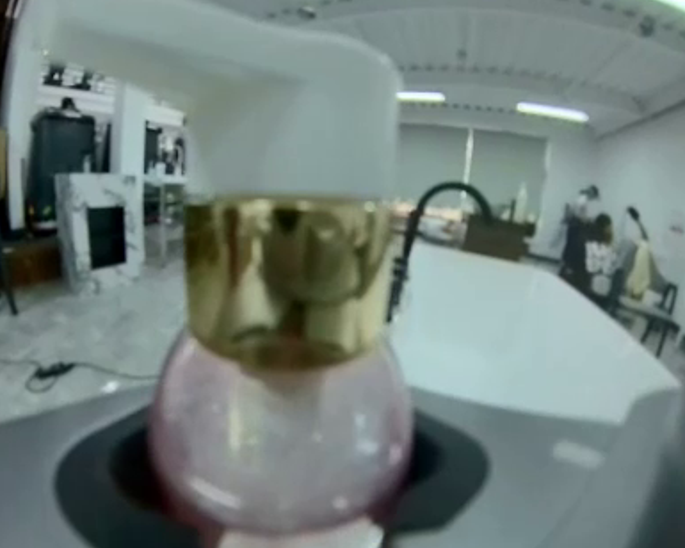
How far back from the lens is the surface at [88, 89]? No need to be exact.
3.8 m
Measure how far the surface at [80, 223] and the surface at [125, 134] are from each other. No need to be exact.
0.9 m
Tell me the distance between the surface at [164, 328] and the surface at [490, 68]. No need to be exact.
5.0 m
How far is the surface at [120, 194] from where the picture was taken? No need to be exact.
1.3 m
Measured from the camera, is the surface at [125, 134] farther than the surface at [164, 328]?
yes
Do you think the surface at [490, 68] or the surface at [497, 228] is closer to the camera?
the surface at [497, 228]
